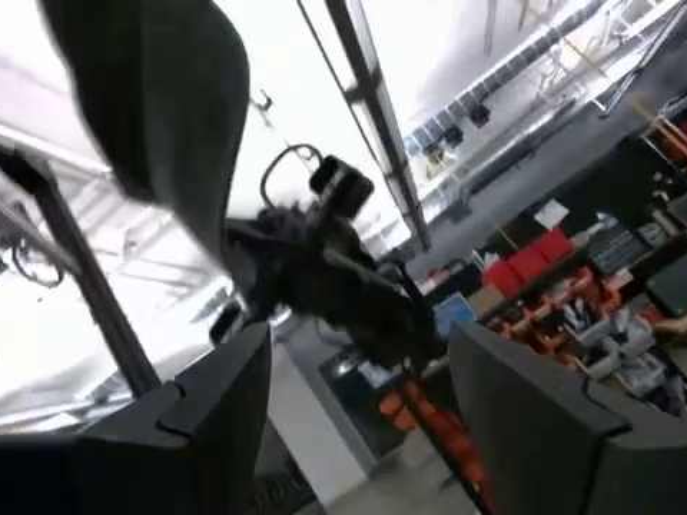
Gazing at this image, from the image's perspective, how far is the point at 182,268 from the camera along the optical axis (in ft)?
13.090

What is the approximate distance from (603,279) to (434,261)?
293.3 cm

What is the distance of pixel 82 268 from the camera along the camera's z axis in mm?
668

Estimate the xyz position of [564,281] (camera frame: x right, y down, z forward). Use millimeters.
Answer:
(995, 107, 2134)

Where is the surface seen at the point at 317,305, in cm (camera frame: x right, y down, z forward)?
(-2.1, 3.6, 34.7)

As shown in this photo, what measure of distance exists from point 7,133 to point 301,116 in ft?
6.109

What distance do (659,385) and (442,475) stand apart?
4.190 feet

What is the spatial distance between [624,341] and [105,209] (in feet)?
9.623

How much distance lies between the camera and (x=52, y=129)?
85.60 inches

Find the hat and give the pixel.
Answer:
[153,99]

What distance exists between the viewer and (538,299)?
2.138 metres

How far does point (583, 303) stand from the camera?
2.090 metres

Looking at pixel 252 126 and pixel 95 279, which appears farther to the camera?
pixel 252 126

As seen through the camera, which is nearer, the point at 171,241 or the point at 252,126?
the point at 252,126

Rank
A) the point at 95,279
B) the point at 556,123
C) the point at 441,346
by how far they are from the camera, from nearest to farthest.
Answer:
1. the point at 441,346
2. the point at 95,279
3. the point at 556,123

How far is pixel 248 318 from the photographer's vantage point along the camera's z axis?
1.181 ft

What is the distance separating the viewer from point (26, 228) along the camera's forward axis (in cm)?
62.8

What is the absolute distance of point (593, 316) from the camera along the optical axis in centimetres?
206.9
